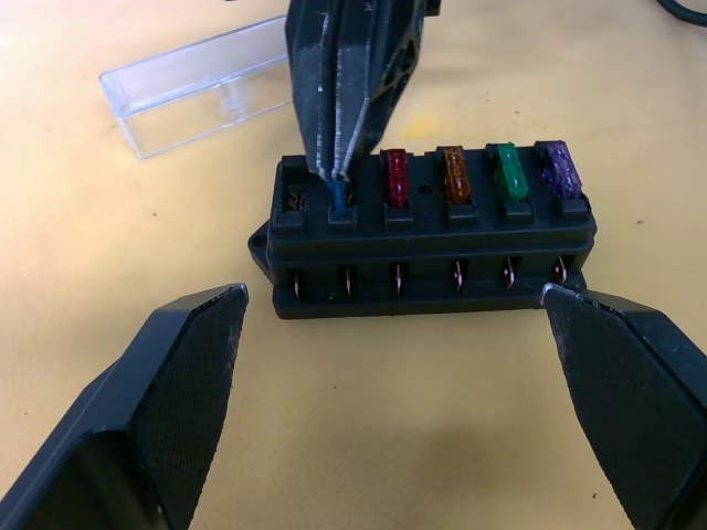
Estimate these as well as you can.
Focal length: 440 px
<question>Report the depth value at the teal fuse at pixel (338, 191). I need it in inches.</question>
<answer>Approx. 4.8 inches.</answer>
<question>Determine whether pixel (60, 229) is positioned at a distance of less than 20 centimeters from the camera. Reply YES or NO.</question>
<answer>YES.</answer>
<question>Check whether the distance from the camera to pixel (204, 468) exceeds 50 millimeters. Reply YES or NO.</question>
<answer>YES.</answer>
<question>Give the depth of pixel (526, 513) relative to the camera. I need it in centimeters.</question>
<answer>Approx. 9.5 centimeters.</answer>
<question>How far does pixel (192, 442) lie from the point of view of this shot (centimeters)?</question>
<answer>Approx. 7.0 centimeters.</answer>
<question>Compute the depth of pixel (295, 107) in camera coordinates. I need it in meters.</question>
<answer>Approx. 0.113 meters.</answer>
